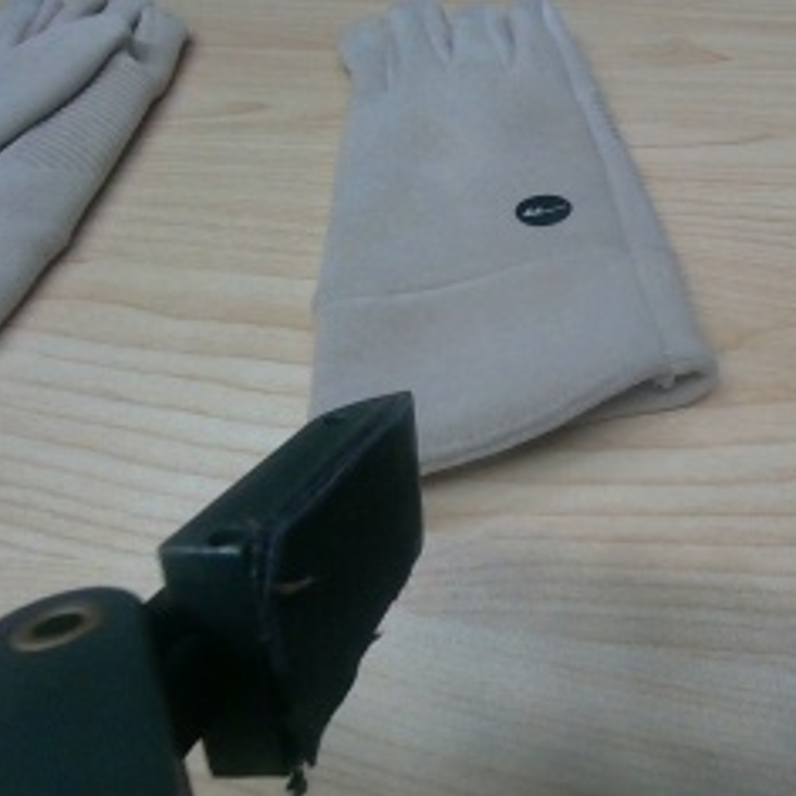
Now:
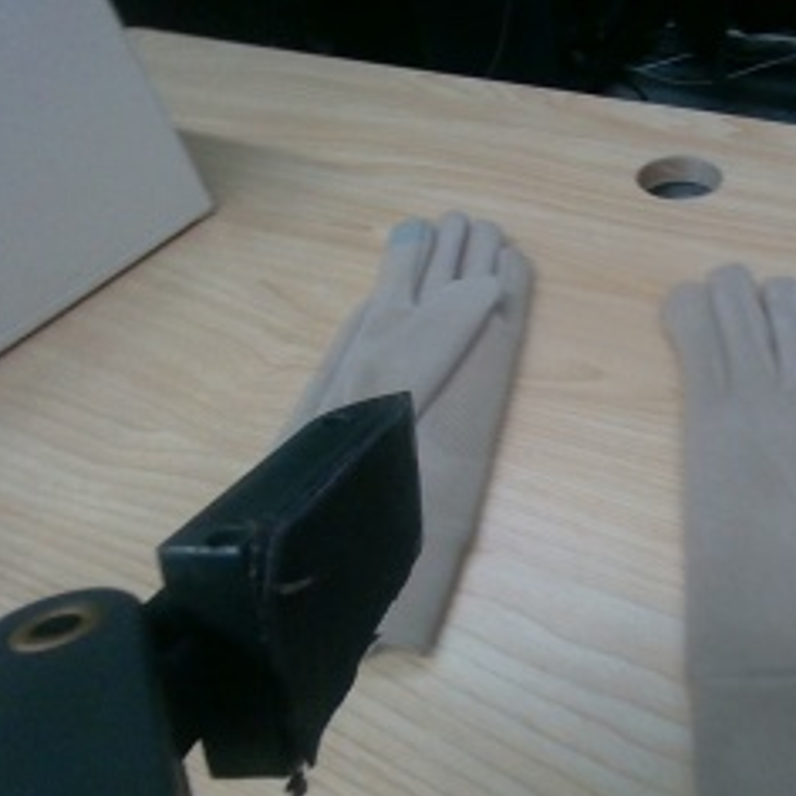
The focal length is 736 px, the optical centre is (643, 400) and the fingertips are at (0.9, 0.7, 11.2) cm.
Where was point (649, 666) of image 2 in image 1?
[278, 323]
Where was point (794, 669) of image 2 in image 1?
[440, 278]
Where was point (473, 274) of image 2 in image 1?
[96, 14]
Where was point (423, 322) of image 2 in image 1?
[21, 57]
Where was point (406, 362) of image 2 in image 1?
out of view
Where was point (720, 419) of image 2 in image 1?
[381, 102]
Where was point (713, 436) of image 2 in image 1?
[372, 117]
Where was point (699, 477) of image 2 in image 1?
[354, 152]
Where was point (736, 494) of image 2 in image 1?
[393, 154]
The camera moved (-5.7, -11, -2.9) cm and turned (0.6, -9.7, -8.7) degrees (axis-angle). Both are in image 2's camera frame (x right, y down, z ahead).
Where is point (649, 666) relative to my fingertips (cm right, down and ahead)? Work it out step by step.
Match in image 1: (278, 323)
Lens distortion: small
Corrected for the turn = (278, 323) rotated by (-0.6, 9.7, 8.7) degrees = (436, 294)
Shift in y = 294 - 666 = -372 px
Pixels from centre = 294 - 400 = -106 px
Depth = (focal length * move down - pixels from centre * move ahead) / shift = (736 * (-11) - (-106) * (-2.9)) / (-372) = (-8096 - 307.4) / (-372) = -8403.4 / (-372) = 22.6 cm
Right of the camera = (x - centre x) * depth / focal length = (649 - 643) * 22.6 / 736 = 0.2 cm
Down from the camera = (y - centre y) * depth / focal length = (666 - 400) * 22.6 / 736 = 8.2 cm
Offset = (right, down, depth) - fingertips = (0.2, 8.2, 22.6) - (0.9, 0.7, 11.2) = (-0.7, 7.5, 11.4) cm
Between the fingers? no
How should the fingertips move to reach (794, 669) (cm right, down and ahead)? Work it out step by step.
Match in image 1: (440, 278)
Lens distortion: small
Corrected for the turn = (440, 278) rotated by (-0.6, 9.7, 8.7) degrees = (588, 270)
Shift in y = 270 - 669 = -399 px
Pixels from centre = 270 - 400 = -130 px
Depth = (focal length * move down - pixels from centre * move ahead) / shift = (736 * (-11) - (-130) * (-2.9)) / (-399) = (-8096 - 377) / (-399) = -8473 / (-399) = 21.2 cm
Right of the camera = (x - centre x) * depth / focal length = (794 - 643) * 21.2 / 736 = 4.3 cm
Down from the camera = (y - centre y) * depth / focal length = (669 - 400) * 21.2 / 736 = 7.7 cm
Offset = (right, down, depth) - fingertips = (4.3, 7.7, 21.2) - (0.9, 0.7, 11.2) = (3.4, 7.0, 10.0) cm
Between the fingers? no
